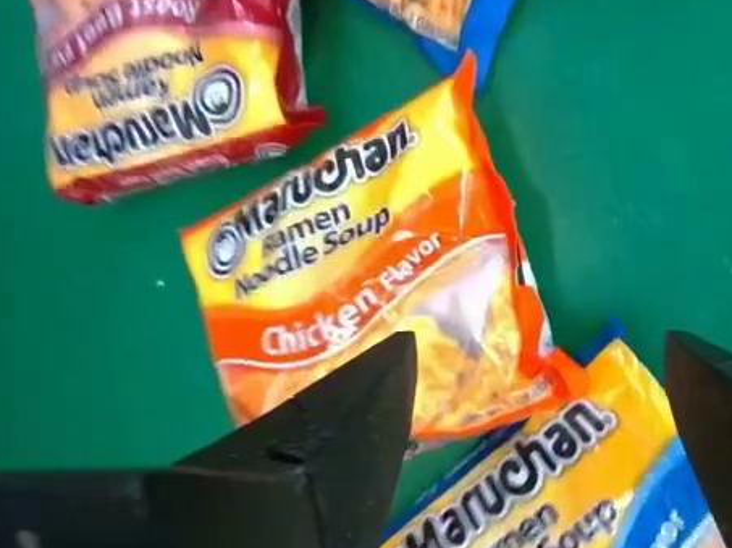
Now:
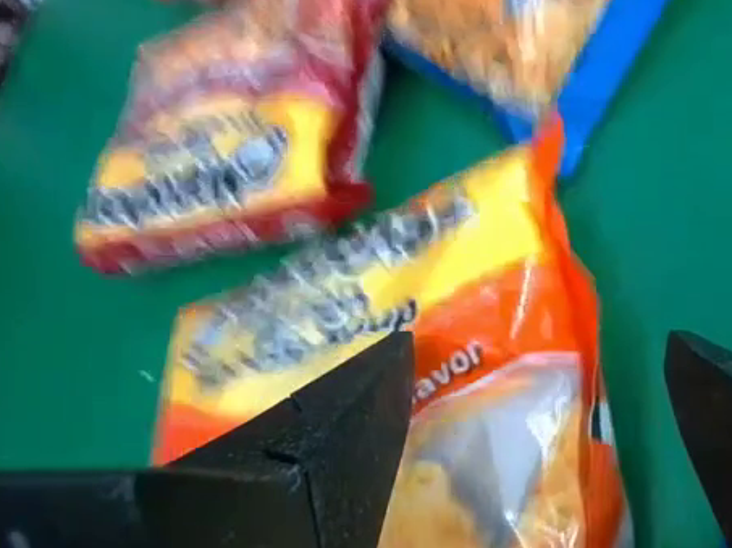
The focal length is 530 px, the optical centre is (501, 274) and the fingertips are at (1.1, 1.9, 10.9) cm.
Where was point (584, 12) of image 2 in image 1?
out of view
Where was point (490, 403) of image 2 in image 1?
[452, 275]
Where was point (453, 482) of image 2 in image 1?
[439, 325]
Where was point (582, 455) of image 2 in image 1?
[514, 296]
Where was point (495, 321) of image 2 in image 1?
[447, 218]
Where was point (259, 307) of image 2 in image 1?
[258, 223]
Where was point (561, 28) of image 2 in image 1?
out of view
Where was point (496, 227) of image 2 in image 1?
[436, 148]
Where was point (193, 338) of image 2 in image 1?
[210, 254]
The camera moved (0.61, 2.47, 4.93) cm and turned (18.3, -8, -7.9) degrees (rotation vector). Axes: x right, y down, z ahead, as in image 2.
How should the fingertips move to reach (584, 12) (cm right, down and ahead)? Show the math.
Same point in image 1: out of view, so can't triangulate
Estimated depth ≈ 13.8 cm
Right of the camera = (x - centre x) × depth / focal length = (584 - 501) × 13.8 / 530 = 2.2 cm
Down from the camera = (y - centre y) × depth / focal length = (12 - 274) × 13.8 / 530 = -6.8 cm
Offset = (right, down, depth) - fingertips = (2.2, -6.8, 13.8) - (1.1, 1.9, 10.9) = (1.1, -8.7, 2.9) cm
Between the fingers? no
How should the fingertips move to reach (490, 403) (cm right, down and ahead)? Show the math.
Same point in image 1: (452, 275)
Lens distortion: small
Corrected for the turn = (452, 275) rotated by (-18.3, 8, 7.9) degrees = (514, 448)
Parallax in y = 448 - 403 = 45 px
Pixels from centre = 448 - 274 = 174 px
Depth = (focal length × move down - pixels from centre × move ahead) / parallax = (530 × 2.47 - 174 × 4.93) / 45 = (1309.1 - 857.82) / 45 = 451.28 / 45 = 10.0 cm
Right of the camera = (x - centre x) × depth / focal length = (490 - 501) × 10.0 / 530 = -0.2 cm
Down from the camera = (y - centre y) × depth / focal length = (403 - 274) × 10.0 / 530 = 2.4 cm
Offset = (right, down, depth) - fingertips = (-0.2, 2.4, 10.0) - (1.1, 1.9, 10.9) = (-1.3, 0.5, -0.9) cm
Between the fingers? yes
